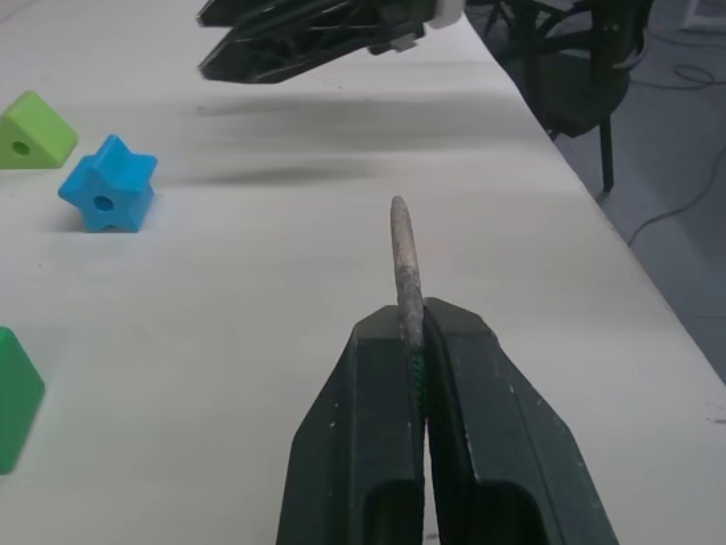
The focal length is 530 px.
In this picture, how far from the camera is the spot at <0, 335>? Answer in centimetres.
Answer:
14.2 cm
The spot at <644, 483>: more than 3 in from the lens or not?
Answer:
yes
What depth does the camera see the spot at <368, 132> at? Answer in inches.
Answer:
11.7 in
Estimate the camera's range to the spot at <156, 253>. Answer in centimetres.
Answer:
21.2 cm
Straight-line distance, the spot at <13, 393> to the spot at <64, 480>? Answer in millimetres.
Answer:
28 mm
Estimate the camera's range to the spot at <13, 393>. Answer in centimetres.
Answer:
14.5 cm
